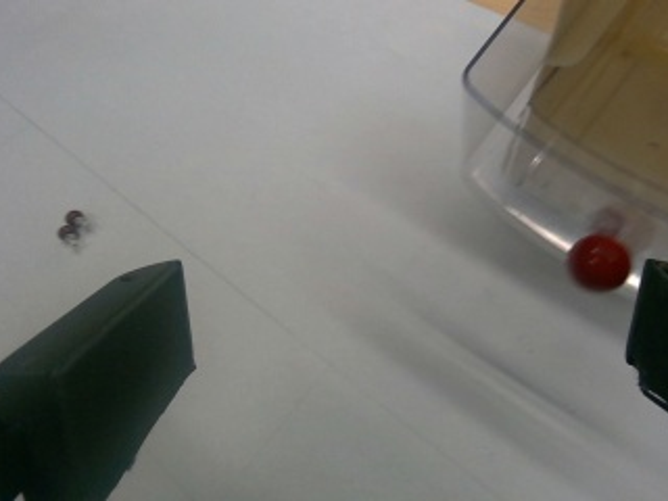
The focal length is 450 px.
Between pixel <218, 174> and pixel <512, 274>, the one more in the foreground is pixel <512, 274>.
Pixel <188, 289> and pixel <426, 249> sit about 5.7 inches from each other.
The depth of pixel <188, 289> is 11.0 inches.
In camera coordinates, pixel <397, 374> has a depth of 9.4 inches.
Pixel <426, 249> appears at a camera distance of 10.6 inches.
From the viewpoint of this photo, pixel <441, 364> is 9.4 inches away.
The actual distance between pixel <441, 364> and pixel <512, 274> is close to 2.7 inches.
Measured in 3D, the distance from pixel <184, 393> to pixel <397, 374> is 4.5 inches.
